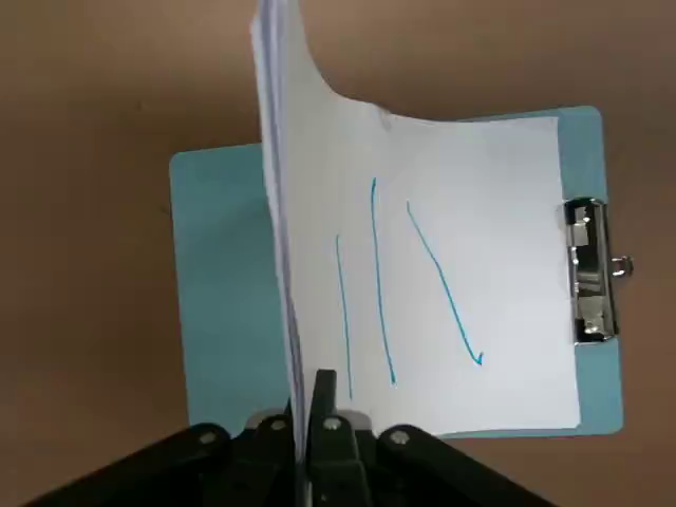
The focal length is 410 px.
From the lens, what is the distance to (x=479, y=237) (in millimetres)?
283

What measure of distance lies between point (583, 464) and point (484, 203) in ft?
0.630

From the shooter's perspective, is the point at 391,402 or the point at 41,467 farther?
the point at 41,467

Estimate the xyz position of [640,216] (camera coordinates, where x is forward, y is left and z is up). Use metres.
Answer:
(0.273, -0.202, 0.029)

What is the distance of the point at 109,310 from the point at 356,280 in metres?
0.198

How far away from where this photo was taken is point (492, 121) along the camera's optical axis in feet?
0.923

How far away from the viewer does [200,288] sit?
308mm

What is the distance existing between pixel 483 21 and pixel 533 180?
0.116 metres

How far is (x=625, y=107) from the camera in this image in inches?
10.73

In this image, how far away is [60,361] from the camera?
324mm

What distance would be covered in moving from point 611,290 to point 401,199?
15.4 cm

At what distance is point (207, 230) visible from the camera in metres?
0.307

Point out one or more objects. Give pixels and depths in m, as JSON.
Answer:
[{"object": "paper", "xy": [496, 211], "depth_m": 0.281}, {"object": "clip", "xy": [592, 277], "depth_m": 0.276}, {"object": "clipboard", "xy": [222, 285], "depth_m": 0.306}]

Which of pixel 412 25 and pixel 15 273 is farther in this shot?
pixel 15 273

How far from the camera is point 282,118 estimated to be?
134 mm

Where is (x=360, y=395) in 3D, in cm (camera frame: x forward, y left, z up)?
(28.2, -1.4, -9.4)

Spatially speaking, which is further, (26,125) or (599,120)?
(26,125)

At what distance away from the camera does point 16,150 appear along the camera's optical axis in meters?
0.327
